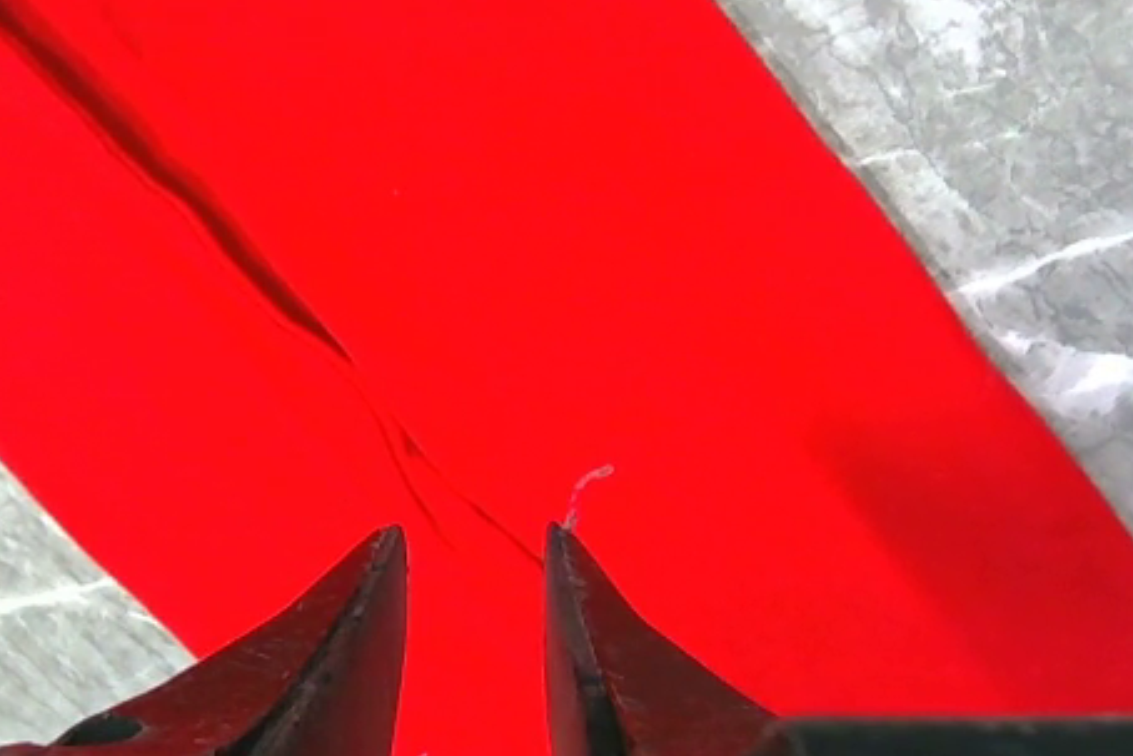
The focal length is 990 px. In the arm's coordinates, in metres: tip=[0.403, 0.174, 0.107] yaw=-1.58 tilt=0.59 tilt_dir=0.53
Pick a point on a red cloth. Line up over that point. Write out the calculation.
Red cloth: pixel (437, 165)
Going straight down, the gripper lands at: (610, 379)
Offset right in the image ≈ -0.040 m
Offset up in the image ≈ 0.046 m
Image right, in the arm's axes = (cos(yaw), sin(yaw)) = (cos(-1.58), sin(-1.58)) = (-0.009, -1.000)
Image up, in the arm's axes = (-sin(yaw), cos(yaw)) = (1.000, -0.009)
Move = offset right * image right + offset up * image up = -0.040 * (-0.009, -1.000) + 0.046 * (1.000, -0.009) = (0.046, 0.040) m
Goal = tip + move = (0.403, 0.174) + (0.046, 0.040) = (0.449, 0.214) m
Length of the move = sqrt(0.046^2 + 0.040^2) = 0.061 m
Lined up already (within 0.02 m)? 0.061 >= 0.02, so no
